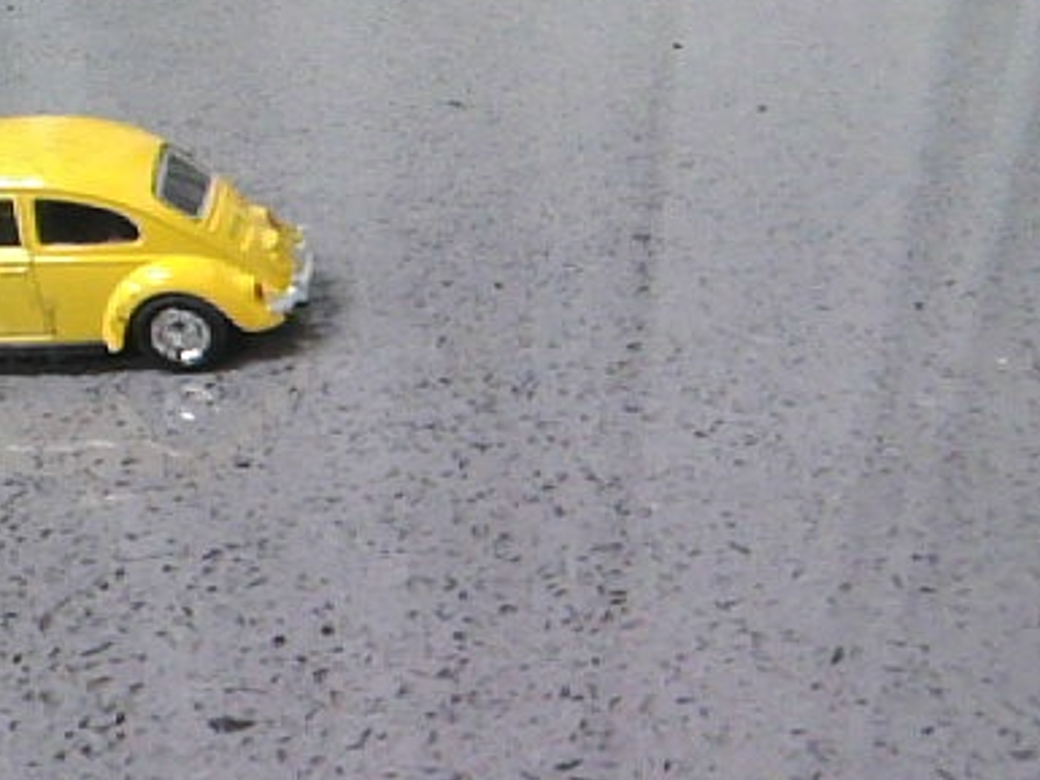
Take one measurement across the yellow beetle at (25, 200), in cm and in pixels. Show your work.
Real size ≈ 4.7 cm
Edge pixels: (23, 116), (30, 343)
Apparent size = √((30 - 23)² + (343 - 116)²) = 227 px
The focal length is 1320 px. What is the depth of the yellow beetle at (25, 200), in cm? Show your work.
Distance from the camera = focal length × real size / apparent size = 1320 × 4.7 / 227 = 27.3 cm
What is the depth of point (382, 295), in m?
0.297
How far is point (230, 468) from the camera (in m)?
0.243
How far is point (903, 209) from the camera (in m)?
0.333
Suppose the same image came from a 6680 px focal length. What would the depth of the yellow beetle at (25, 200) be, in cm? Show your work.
Distance from the camera = focal length × real size / apparent size = 6680 × 4.7 / 227 = 138.3 cm
